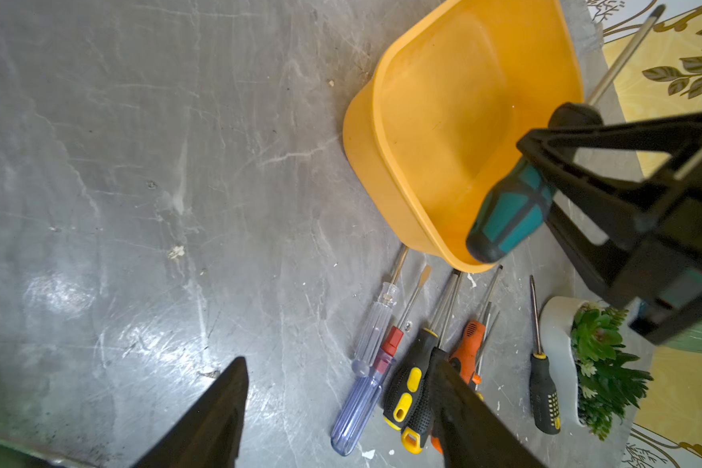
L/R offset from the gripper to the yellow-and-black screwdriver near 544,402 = Right by 27.0 cm.
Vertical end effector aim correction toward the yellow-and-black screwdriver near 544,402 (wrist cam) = Down.
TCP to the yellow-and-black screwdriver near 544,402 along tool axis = 14.6 cm.
